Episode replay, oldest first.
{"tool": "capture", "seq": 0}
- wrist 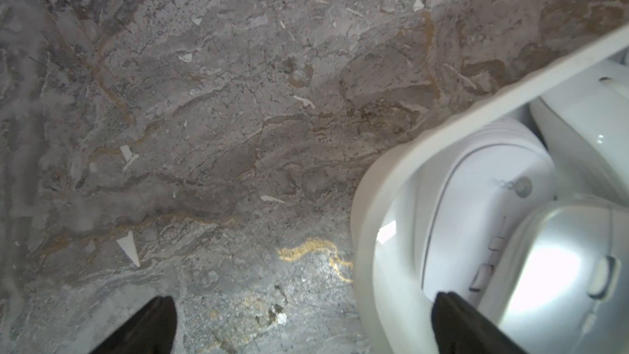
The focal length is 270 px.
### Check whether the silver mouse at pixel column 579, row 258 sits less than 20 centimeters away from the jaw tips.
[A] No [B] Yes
B

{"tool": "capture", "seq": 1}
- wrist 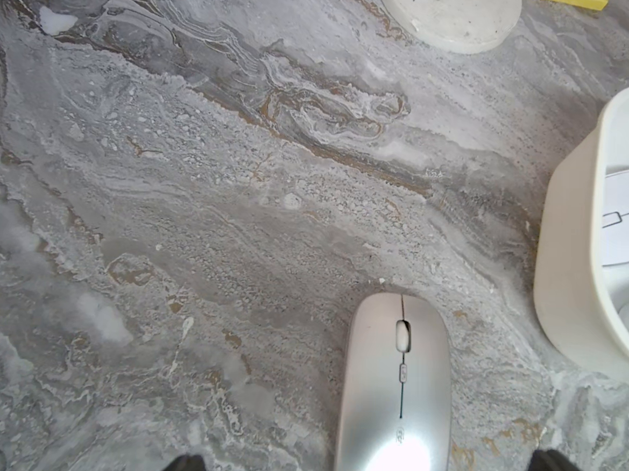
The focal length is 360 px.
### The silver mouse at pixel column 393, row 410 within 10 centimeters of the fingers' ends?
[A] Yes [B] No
A

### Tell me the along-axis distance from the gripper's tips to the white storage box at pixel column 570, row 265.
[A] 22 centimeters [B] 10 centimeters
B

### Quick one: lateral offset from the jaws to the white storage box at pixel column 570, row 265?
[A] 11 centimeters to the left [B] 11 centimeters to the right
B

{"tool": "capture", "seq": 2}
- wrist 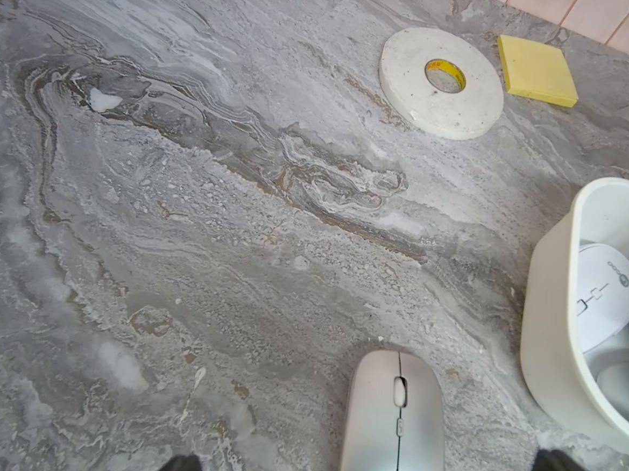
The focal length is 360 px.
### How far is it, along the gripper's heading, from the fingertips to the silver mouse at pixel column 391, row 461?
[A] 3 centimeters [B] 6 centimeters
B

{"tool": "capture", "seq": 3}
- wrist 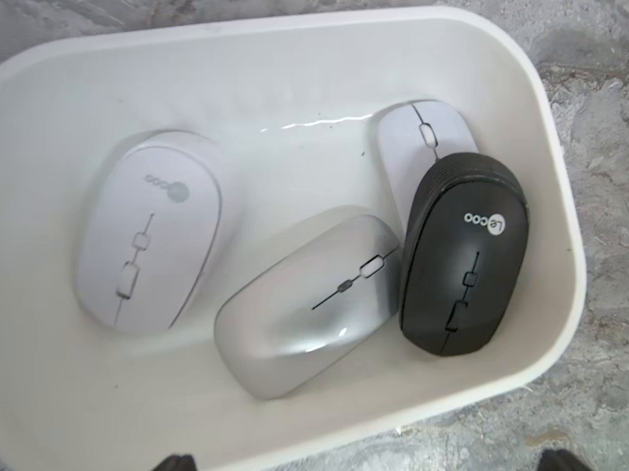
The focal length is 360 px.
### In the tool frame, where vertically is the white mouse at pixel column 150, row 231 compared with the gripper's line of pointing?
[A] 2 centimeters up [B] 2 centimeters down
A

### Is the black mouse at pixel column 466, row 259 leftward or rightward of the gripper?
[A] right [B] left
A

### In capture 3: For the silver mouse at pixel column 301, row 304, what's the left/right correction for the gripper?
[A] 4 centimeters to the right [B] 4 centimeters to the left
B

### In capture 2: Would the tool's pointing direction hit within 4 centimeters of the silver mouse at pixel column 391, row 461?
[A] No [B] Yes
A

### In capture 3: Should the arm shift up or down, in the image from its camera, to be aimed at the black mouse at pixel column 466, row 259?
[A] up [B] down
A

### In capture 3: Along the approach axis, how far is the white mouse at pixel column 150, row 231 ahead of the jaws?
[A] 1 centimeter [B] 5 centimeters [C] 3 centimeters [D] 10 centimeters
D

